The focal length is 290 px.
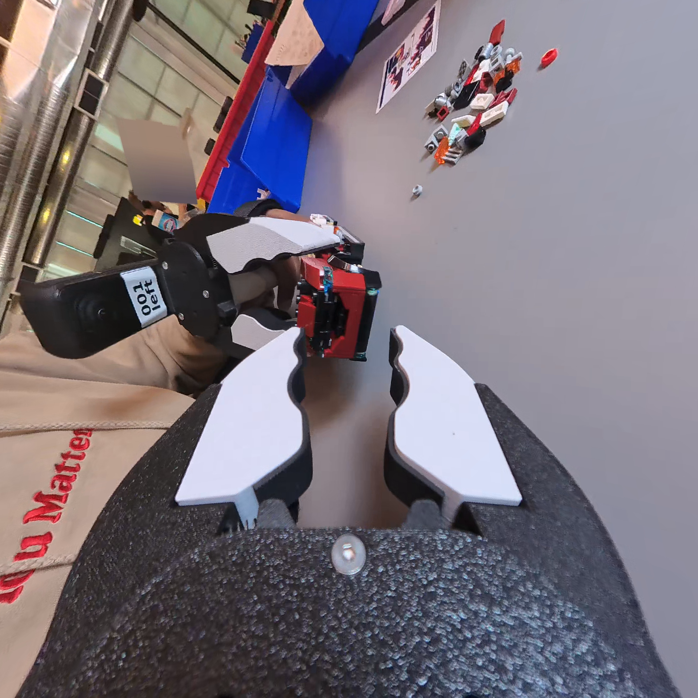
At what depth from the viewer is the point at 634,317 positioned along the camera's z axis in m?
0.11

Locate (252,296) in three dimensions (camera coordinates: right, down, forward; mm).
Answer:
(-78, -43, 238)

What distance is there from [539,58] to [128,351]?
0.47 m

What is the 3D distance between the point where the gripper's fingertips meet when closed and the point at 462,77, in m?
0.25

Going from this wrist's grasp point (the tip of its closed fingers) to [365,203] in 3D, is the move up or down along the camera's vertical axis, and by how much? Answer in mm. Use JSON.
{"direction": "up", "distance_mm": 141}

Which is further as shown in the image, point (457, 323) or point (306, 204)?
point (306, 204)

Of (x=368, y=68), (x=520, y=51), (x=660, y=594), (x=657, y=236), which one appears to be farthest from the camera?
(x=368, y=68)

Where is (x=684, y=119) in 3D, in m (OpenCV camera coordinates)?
(0.133, -0.091, 0.116)

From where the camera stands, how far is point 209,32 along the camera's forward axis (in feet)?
15.74

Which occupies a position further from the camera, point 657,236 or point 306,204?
point 306,204

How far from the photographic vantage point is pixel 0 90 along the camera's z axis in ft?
11.76

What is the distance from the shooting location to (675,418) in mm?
92

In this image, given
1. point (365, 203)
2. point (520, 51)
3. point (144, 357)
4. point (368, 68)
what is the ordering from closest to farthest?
point (520, 51), point (365, 203), point (144, 357), point (368, 68)

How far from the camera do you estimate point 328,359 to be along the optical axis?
0.26m

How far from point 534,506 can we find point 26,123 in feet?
21.40

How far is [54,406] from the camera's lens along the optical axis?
10.34 inches

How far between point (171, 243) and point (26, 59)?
20.628 feet

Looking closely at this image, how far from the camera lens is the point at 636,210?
11.8cm

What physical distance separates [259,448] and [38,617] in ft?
0.70

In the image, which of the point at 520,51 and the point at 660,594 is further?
the point at 520,51

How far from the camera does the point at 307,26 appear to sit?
558 millimetres

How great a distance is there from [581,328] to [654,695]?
0.366 ft

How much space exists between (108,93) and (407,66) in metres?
7.23

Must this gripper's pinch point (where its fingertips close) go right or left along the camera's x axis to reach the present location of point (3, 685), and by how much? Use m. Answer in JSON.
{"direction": "left", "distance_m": 0.166}

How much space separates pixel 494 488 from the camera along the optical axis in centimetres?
6.3

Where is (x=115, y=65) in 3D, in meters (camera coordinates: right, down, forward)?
(-3.778, -4.582, 4.729)

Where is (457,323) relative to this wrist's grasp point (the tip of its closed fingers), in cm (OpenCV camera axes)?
(6.2, -0.6, 2.3)
